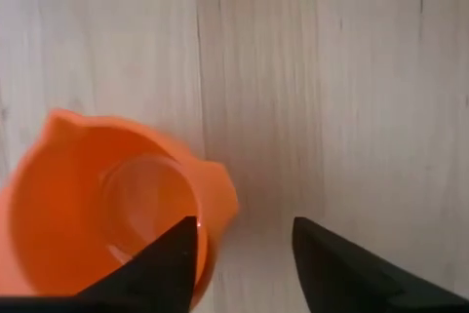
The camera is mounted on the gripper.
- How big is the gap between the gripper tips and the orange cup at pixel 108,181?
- 6.4 centimeters
